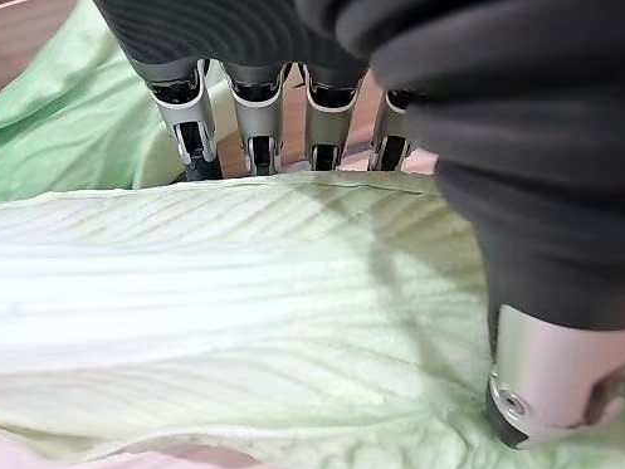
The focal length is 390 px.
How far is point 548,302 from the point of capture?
0.206 feet

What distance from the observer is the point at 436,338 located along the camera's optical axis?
0.368ft

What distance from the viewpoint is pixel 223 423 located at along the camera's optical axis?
0.11 meters

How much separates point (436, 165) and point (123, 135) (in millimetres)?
218

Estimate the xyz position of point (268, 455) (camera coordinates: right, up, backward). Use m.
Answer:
(-0.013, -0.065, -0.110)

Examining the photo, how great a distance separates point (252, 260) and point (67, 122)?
18.0 cm

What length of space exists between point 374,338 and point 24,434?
0.10 metres

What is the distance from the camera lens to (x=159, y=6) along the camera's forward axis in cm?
7.0

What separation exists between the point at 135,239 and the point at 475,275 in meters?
0.10

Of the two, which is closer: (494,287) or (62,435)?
(494,287)

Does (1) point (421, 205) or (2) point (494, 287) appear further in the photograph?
(1) point (421, 205)

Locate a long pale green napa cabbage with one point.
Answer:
[200, 318]

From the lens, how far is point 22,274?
11.7 centimetres

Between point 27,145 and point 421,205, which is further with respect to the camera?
point 27,145

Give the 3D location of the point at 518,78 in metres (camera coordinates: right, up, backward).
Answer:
(0.023, 0.017, -0.046)

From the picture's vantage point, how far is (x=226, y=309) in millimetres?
113

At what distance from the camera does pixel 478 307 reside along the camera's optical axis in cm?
11.3

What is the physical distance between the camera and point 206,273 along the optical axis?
119 mm
